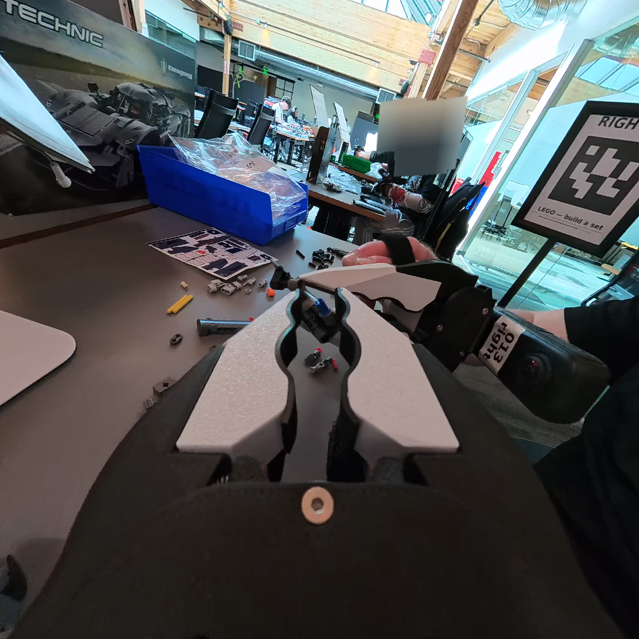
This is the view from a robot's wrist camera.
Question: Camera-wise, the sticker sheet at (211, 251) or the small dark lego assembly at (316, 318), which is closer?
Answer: small dark lego assembly

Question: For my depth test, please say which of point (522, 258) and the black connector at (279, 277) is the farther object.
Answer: point (522, 258)

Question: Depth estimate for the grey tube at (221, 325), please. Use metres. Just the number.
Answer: 0.302

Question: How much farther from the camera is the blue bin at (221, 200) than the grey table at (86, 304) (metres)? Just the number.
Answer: 0.216

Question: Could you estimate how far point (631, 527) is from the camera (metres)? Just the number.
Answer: 0.244

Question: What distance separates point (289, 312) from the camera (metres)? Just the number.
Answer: 0.113

